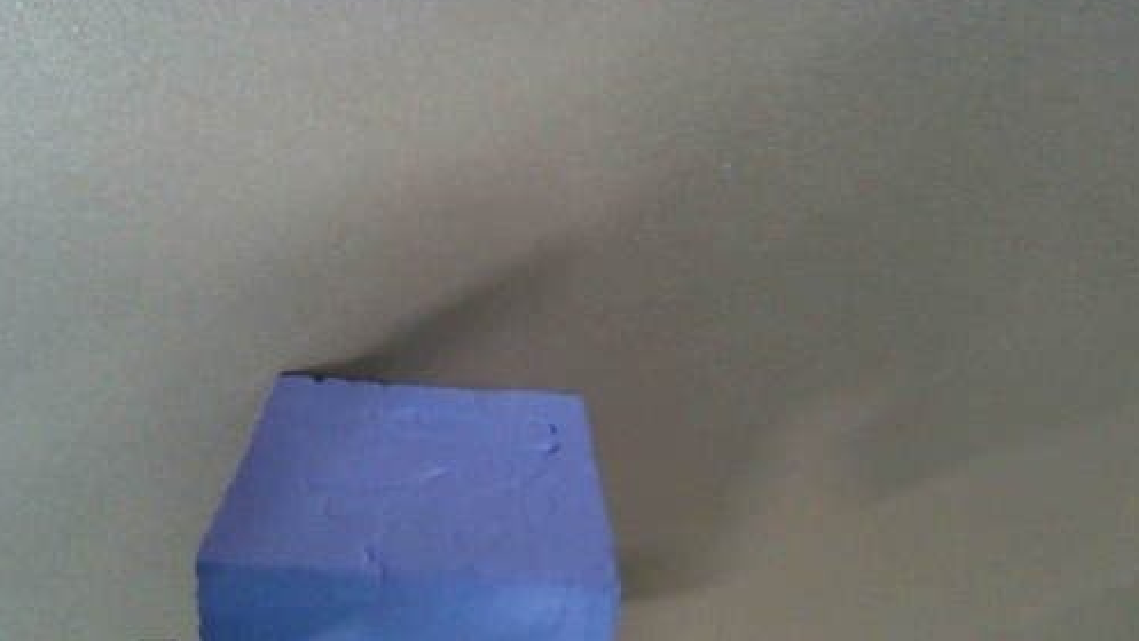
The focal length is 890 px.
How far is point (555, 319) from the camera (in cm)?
17.2
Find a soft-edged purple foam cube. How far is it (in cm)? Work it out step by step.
Location: (409, 580)
Endpoints: (201, 603), (615, 617)
Size in the image = √((615 − 201)² + (617 − 603)²) = 414 px
Physical size ≈ 6.0 cm
Depth = focal length × physical size / size in the image = 890 × 6.0 / 414 = 12.9 cm
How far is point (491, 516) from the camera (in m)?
0.141
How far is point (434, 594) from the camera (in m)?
0.128
